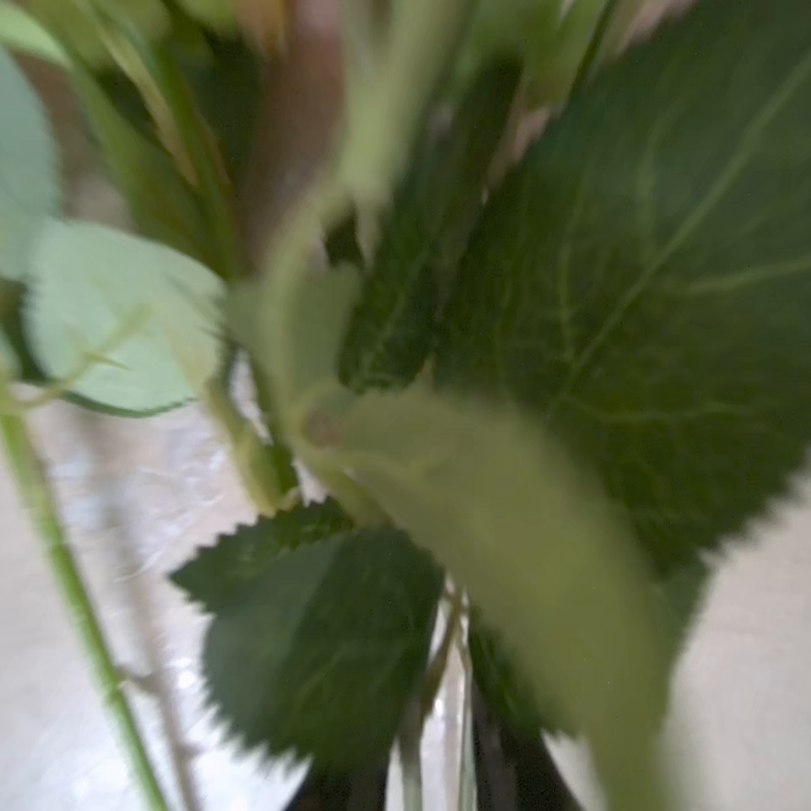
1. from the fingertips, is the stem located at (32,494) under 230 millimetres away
Yes
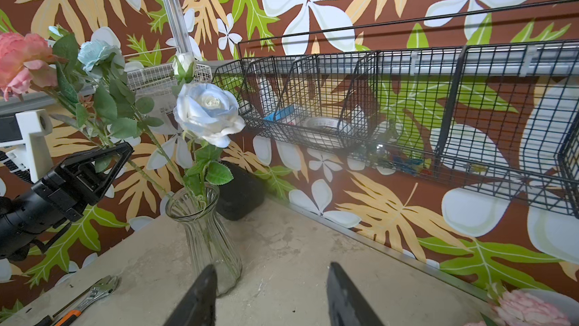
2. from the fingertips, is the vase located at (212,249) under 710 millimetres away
Yes
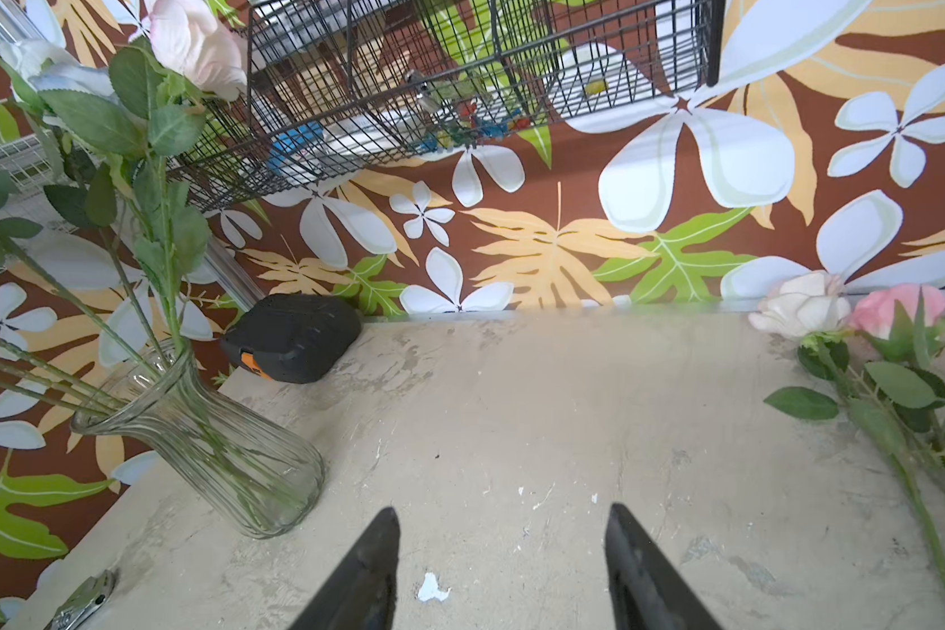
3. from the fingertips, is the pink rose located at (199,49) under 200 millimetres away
No
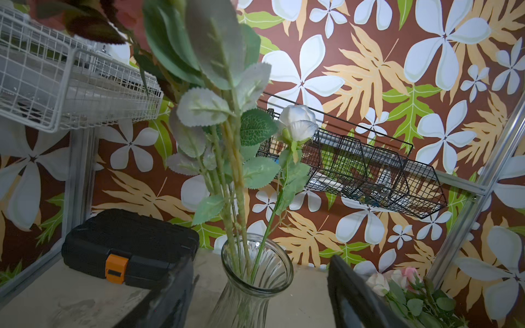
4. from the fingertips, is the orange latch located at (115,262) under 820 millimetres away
Yes
